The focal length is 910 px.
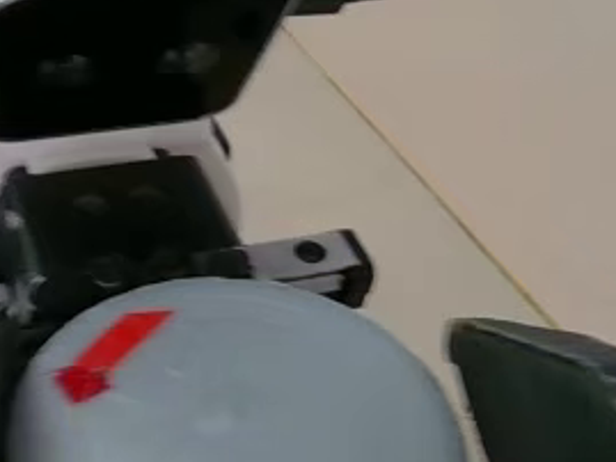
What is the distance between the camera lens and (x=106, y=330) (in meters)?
0.10

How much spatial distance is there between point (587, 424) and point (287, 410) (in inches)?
1.11

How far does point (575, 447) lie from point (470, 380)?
23 millimetres

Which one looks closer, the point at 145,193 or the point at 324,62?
the point at 145,193

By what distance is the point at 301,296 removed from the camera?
4.16 inches

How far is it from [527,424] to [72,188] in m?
0.08

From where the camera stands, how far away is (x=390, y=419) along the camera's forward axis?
0.09 meters

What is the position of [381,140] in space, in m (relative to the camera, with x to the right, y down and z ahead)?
(0.043, -0.055, 0.567)

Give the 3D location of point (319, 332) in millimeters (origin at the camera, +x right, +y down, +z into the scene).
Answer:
(1, 11, 101)

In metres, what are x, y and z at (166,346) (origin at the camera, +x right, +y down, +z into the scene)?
(-0.016, 0.013, 0.098)

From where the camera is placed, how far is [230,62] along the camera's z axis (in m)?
0.14

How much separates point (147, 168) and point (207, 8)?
0.04m

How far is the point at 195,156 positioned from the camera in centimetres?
16.1

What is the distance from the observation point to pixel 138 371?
0.310 feet

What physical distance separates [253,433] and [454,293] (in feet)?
1.22

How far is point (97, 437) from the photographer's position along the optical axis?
87mm

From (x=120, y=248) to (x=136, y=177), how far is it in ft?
0.06

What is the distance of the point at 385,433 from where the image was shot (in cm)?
9.1

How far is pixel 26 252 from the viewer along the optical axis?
0.13 m
